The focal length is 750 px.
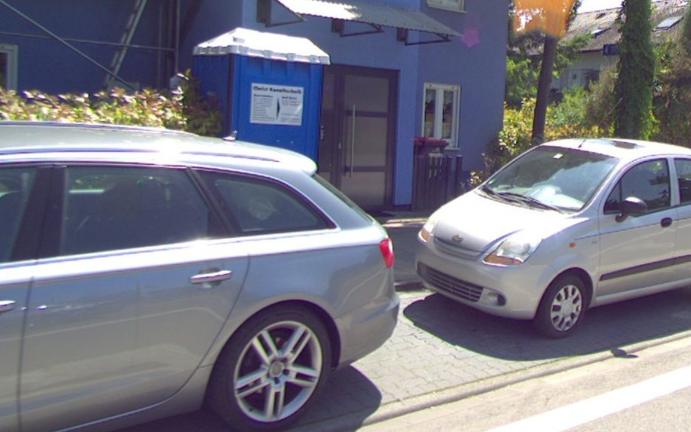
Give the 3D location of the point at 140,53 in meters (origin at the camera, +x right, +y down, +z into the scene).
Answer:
(-3.04, -2.37, 11.56)

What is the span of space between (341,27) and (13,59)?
4.49 m

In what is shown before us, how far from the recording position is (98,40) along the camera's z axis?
36.9ft

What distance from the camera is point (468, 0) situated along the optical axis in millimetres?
14775

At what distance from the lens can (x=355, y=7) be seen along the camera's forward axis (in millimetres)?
9814

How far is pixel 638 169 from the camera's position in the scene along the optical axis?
7651 mm

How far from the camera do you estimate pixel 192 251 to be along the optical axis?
3776 millimetres

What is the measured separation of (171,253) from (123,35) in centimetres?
795

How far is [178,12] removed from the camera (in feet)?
35.1

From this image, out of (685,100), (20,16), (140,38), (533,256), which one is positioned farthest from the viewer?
(685,100)

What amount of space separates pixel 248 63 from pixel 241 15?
204 centimetres

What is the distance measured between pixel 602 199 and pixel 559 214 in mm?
408

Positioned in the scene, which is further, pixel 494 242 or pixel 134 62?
pixel 134 62

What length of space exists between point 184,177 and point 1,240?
0.89 metres

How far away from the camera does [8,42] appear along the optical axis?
35.1 feet

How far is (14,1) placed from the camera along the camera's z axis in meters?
10.6

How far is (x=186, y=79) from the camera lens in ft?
27.9

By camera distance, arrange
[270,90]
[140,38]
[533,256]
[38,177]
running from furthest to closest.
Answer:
[140,38]
[270,90]
[533,256]
[38,177]

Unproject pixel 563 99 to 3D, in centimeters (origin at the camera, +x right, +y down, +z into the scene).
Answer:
(797, -408, 2633)

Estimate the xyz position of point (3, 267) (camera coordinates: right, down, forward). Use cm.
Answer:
(-138, 19, 329)

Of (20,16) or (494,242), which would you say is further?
(20,16)

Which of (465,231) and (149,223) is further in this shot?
(465,231)

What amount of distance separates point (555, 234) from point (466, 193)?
3.74ft
